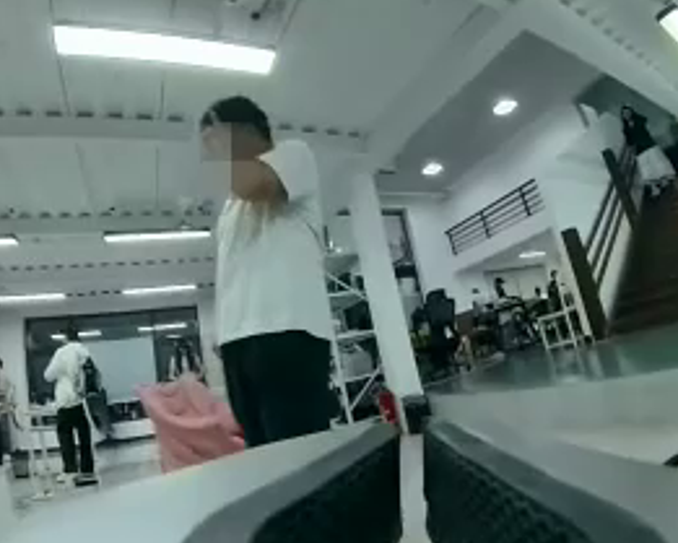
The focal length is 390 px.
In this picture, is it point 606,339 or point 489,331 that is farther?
point 489,331

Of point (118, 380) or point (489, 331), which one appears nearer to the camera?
point (118, 380)

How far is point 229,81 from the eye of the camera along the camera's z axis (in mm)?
2810

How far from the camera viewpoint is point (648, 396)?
166.8 cm

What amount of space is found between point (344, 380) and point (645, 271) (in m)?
3.721

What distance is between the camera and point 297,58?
2.680m

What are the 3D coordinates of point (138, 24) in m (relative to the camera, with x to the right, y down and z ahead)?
(-1.313, -1.492, 2.121)

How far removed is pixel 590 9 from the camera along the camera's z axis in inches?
91.53

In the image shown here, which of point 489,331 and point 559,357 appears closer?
point 559,357

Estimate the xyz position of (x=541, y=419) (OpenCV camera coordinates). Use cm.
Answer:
(131.9, 103.2, 234.9)

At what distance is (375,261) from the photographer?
12.996ft

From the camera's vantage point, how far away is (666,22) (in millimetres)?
1962

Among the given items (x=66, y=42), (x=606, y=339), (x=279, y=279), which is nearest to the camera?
(x=279, y=279)

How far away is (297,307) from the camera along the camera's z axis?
1.173m

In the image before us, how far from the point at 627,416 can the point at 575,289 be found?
241.5 centimetres

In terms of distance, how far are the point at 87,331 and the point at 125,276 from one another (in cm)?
84.4

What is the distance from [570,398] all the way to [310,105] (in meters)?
3.053

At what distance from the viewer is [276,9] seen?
2.212m

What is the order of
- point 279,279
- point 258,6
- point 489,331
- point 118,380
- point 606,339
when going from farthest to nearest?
point 489,331 > point 118,380 > point 606,339 > point 258,6 > point 279,279

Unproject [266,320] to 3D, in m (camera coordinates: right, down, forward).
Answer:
(-0.212, 0.144, 1.155)

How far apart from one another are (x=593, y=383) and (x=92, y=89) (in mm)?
3931

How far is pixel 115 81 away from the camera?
2.566m

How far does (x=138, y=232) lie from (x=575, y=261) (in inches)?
194.41
